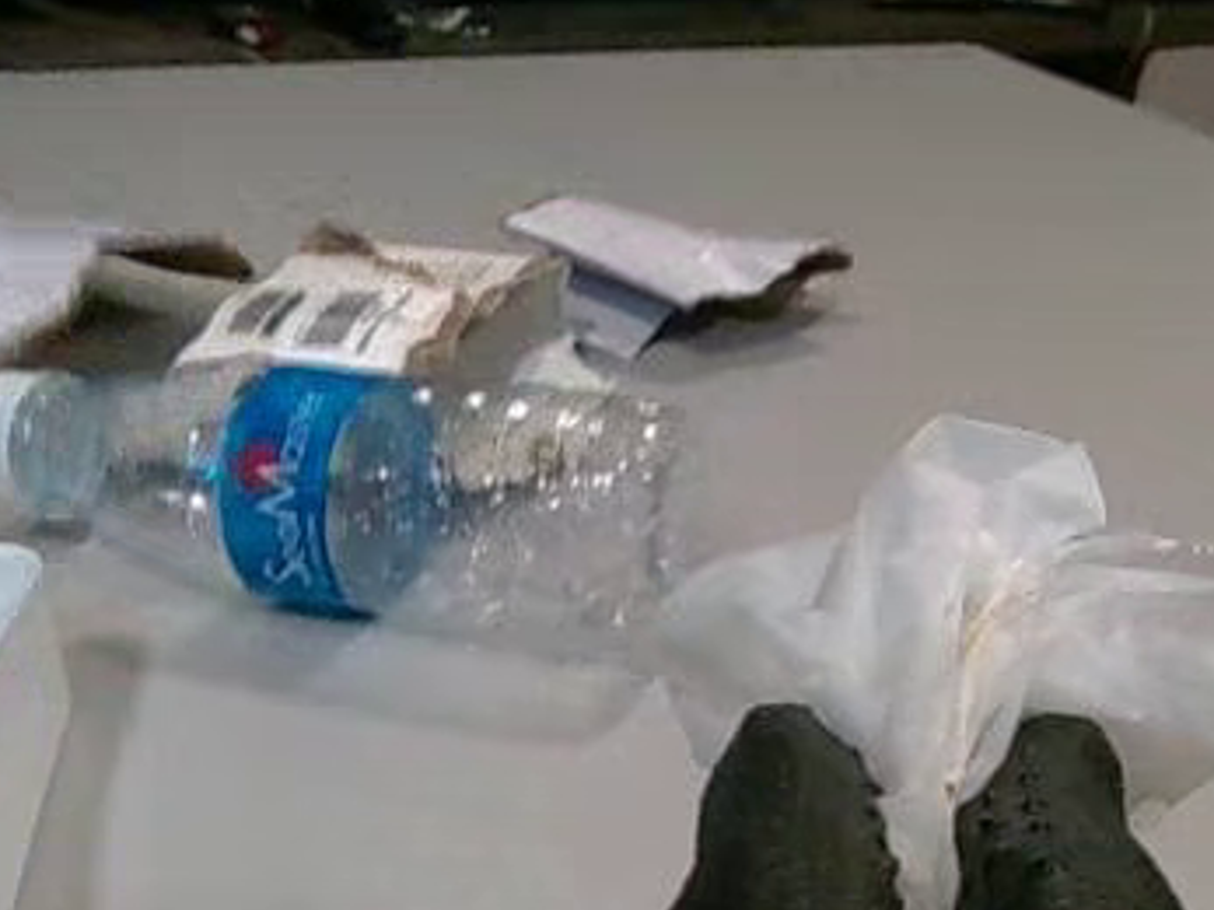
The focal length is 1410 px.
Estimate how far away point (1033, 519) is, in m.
0.101
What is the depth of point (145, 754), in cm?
26.2
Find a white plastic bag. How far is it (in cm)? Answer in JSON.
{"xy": [981, 603], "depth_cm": 9.5}
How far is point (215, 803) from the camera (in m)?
0.253
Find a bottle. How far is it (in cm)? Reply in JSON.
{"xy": [491, 516], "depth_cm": 28.4}
